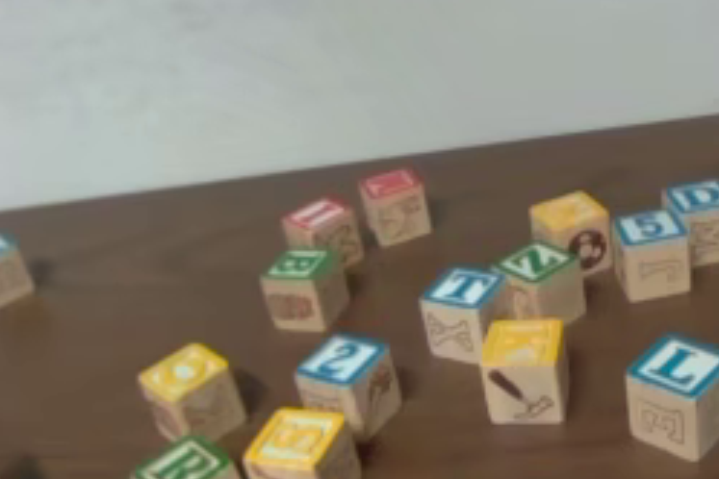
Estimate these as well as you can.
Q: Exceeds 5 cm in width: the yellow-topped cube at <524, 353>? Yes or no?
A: No.
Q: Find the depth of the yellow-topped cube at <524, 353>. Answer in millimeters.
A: 365 mm.
